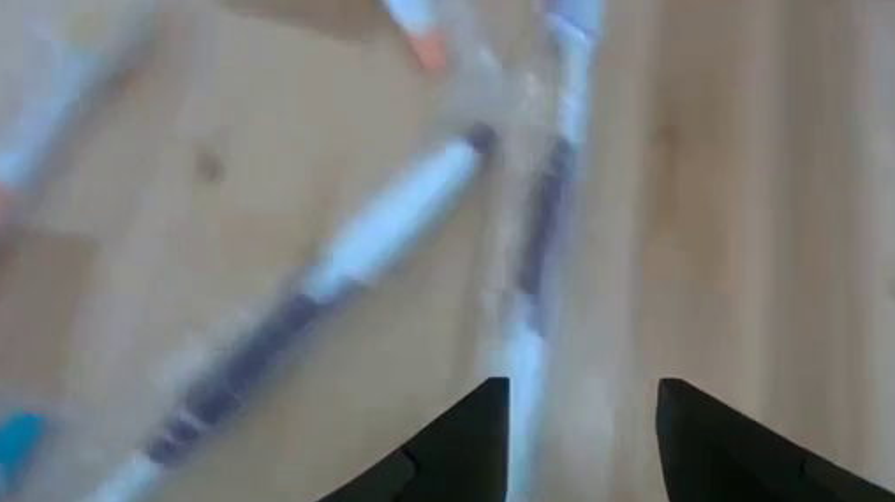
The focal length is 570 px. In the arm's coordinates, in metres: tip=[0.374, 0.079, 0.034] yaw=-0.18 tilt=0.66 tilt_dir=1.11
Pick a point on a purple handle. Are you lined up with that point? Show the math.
Purple handle: pixel (555, 178)
Going straight down, the gripper lands at: (534, 418)
Gap right in the image ≈ 0.007 m
Gap up in the image ≈ 0.070 m
Image right, in the arm's axes = (cos(yaw), sin(yaw)) = (cos(-0.18), sin(-0.18)) = (0.984, -0.179)
Image up, in the arm's axes = (-sin(yaw), cos(yaw)) = (0.179, 0.984)
Move = gap right × image right + gap up × image up = 0.007 × (0.984, -0.179) + 0.070 × (0.179, 0.984) = (0.019, 0.068) m
New position = tip + move = (0.374, 0.079) + (0.019, 0.068) = (0.393, 0.147) m
Distance to move = √(0.019² + 0.068²) = 0.071 m
Lined up (within 0.02 m)? 0.071 ≥ 0.02, so no
